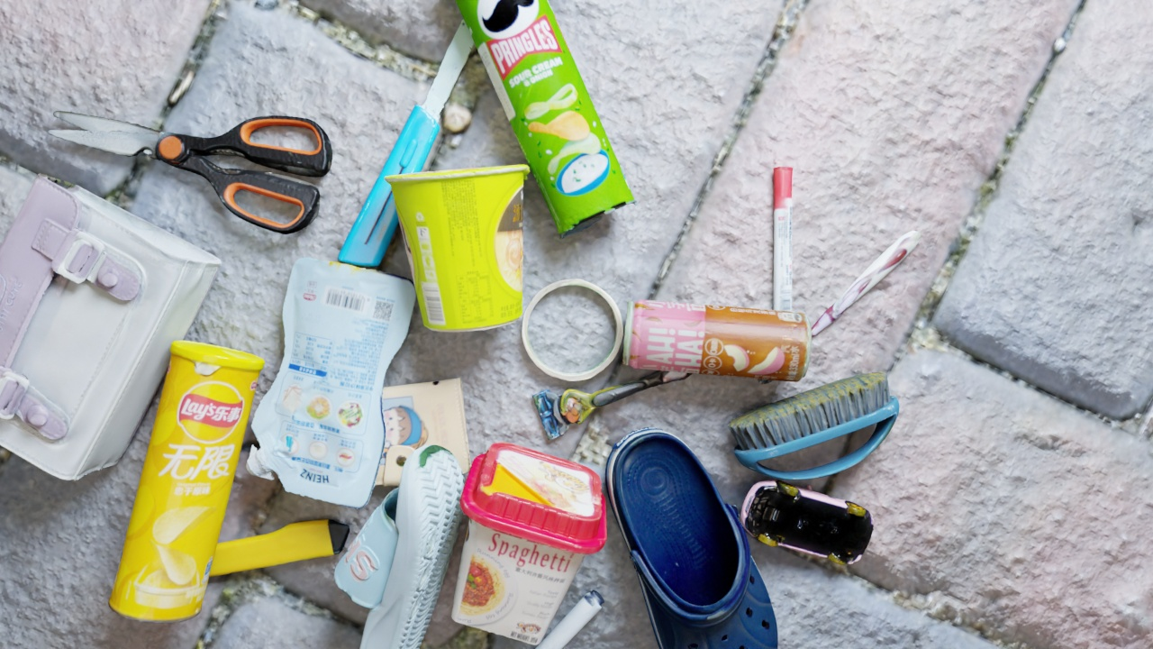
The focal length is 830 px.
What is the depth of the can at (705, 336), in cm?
67.7
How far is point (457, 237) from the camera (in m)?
0.600
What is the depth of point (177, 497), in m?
0.627
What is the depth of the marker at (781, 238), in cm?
70.3
